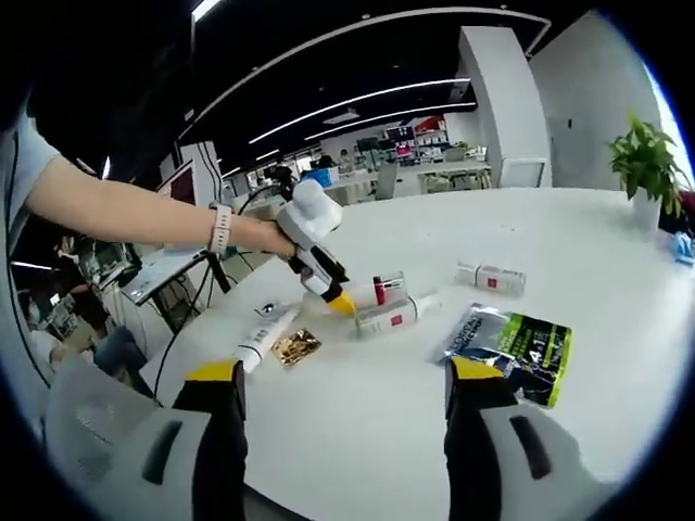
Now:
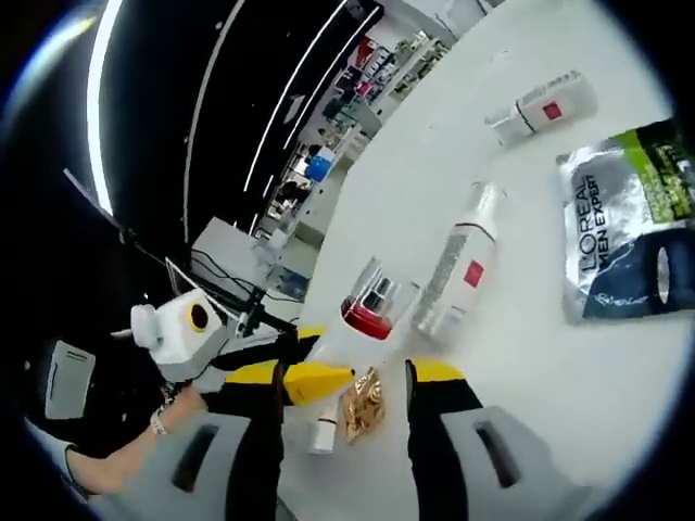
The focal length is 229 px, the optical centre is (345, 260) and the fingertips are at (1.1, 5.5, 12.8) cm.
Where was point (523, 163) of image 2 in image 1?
[458, 295]
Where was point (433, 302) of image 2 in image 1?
[372, 317]
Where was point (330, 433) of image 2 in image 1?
[252, 357]
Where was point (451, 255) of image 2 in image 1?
[394, 306]
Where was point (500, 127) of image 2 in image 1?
[461, 271]
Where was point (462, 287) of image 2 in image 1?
[387, 321]
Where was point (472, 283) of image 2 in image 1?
[392, 323]
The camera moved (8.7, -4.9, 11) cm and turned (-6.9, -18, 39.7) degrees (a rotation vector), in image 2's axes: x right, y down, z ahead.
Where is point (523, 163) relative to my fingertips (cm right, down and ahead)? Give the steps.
Same point in image 1: (458, 295)
Lens distortion: too large to triangulate
Depth by eye ~ 13.3 cm
Right of the camera ~ 14.7 cm
Down from the camera ~ -8.0 cm
Offset = (right, down, depth) - fingertips = (14.7, -8.0, 13.3) - (1.1, 5.5, 12.8) = (13.6, -13.5, 0.5) cm
Would closing now pinch that exact spot? no
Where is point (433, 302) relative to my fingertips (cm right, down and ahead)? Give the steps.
Same point in image 1: (372, 317)
Lens distortion: small
Without the rotation = (372, 317) rotated by (6.9, 18, -39.7) degrees = (468, 236)
Parallax in y = 236 - 302 = -66 px
Pixels from centre = 236 - 260 = -24 px
Depth = (focal length * move down - pixels from centre * move ahead) / parallax = (229 * (-4.9) - (-24) * 11) / (-66) = (-1122.1 - (-264)) / (-66) = -858.1 / (-66) = 13.0 cm
Right of the camera ~ 5.4 cm
Down from the camera ~ 2.6 cm
Offset = (right, down, depth) - fingertips = (5.4, 2.6, 13.0) - (1.1, 5.5, 12.8) = (4.3, -2.9, 0.2) cm
Would closing now pinch that exact spot? no
